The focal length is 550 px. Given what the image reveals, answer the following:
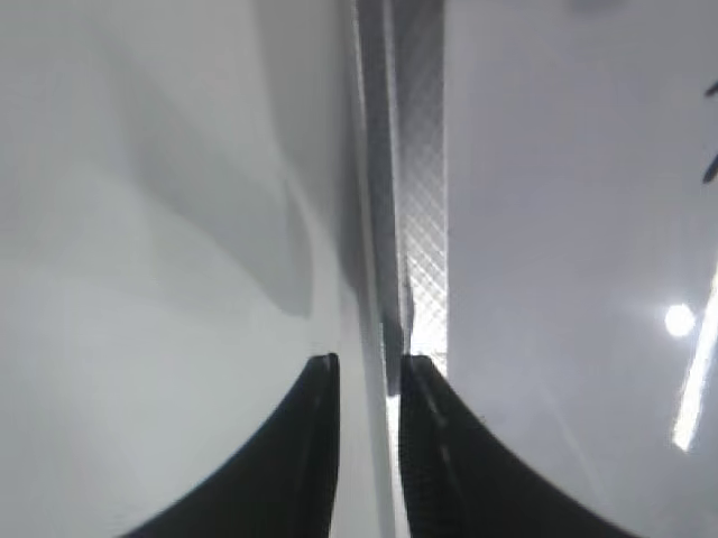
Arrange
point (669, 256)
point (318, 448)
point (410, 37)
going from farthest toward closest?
point (669, 256)
point (410, 37)
point (318, 448)

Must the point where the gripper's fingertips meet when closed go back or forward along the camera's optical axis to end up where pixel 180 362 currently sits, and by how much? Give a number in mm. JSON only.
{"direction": "forward", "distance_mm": 24}

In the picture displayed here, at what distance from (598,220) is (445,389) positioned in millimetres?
68

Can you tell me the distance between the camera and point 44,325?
0.440 feet

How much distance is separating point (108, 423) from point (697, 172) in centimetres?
16.4

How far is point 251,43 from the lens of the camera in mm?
112

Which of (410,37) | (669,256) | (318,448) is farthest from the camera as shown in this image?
(669,256)

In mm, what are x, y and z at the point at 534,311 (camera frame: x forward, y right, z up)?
(152, 48, -17)

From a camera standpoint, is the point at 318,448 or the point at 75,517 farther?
the point at 75,517

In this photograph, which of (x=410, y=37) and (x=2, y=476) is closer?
(x=410, y=37)

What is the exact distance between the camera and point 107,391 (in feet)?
0.479

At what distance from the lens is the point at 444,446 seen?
81 millimetres

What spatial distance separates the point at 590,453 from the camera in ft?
0.620

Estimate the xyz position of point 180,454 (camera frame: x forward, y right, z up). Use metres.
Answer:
(0.159, -0.051, -0.058)

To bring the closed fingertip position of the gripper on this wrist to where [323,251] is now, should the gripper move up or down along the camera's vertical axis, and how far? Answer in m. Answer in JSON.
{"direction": "up", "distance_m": 0.035}

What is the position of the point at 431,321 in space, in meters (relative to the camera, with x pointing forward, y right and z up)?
(0.142, 0.019, -0.018)

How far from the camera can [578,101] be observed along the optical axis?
0.403 feet

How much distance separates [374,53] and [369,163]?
0.023 metres

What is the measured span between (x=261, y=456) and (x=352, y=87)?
7.3 cm

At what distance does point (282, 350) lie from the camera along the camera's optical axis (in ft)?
0.481

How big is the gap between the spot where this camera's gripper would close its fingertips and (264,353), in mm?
39

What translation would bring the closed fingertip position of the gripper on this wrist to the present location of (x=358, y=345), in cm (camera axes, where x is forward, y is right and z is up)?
(2.6, -0.3, 1.0)

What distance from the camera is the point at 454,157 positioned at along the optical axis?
124 millimetres

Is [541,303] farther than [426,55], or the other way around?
[541,303]

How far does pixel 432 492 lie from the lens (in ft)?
0.262

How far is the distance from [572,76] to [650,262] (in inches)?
2.29

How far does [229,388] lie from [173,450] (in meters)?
0.028
